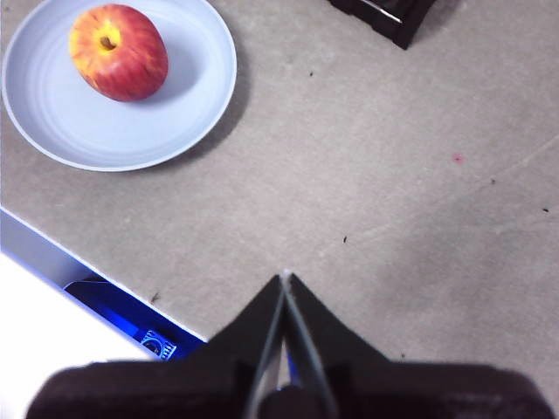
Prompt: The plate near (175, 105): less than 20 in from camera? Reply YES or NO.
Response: YES

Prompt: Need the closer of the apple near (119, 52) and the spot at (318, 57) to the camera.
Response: apple near (119, 52)

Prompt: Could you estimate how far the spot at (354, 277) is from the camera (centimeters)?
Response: 33.2

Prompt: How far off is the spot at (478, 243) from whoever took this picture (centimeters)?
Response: 34.6

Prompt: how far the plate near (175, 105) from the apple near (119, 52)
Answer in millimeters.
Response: 79

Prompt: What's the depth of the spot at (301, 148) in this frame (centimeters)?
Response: 36.2

